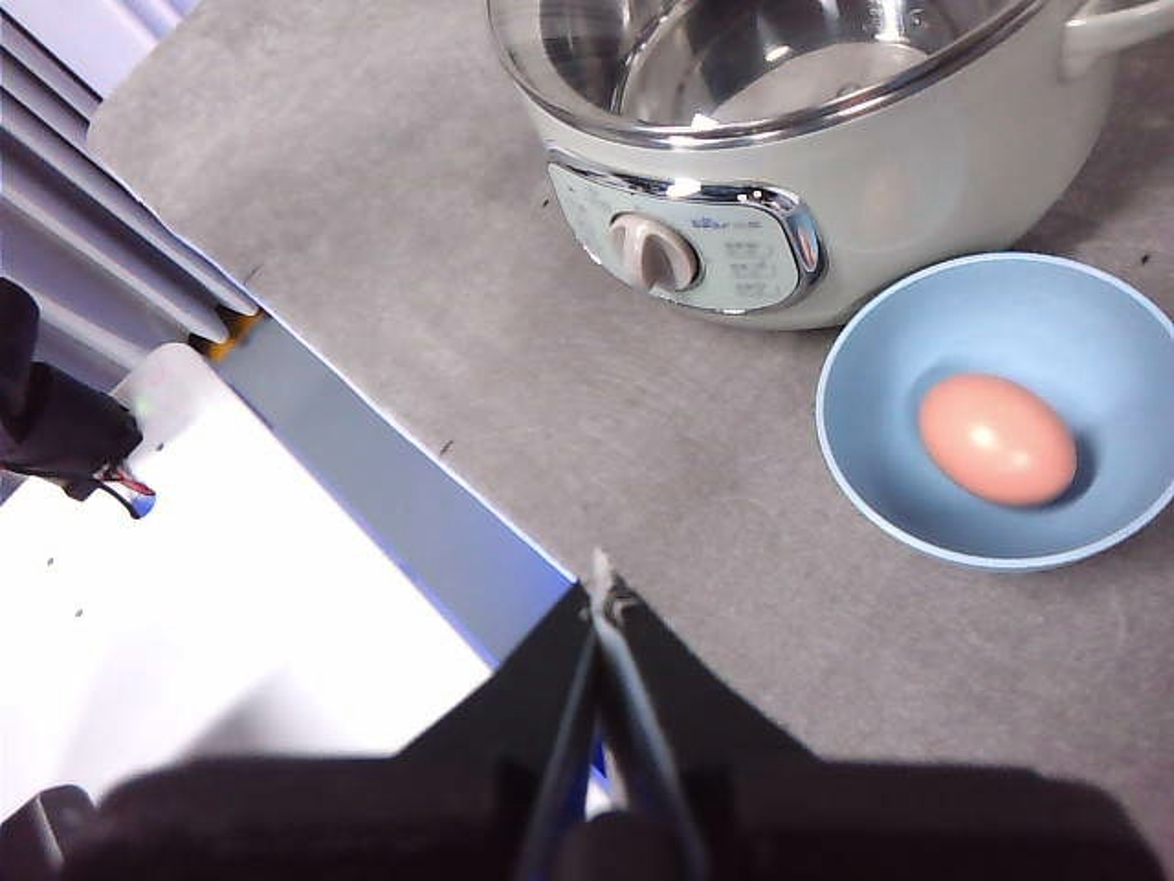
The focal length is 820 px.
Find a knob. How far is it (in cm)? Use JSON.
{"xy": [657, 257], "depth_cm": 32.4}
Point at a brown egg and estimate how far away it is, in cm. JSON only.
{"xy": [993, 432], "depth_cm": 30.1}
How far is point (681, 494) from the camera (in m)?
0.375
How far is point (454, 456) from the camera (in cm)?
43.0
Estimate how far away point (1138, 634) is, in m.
0.291
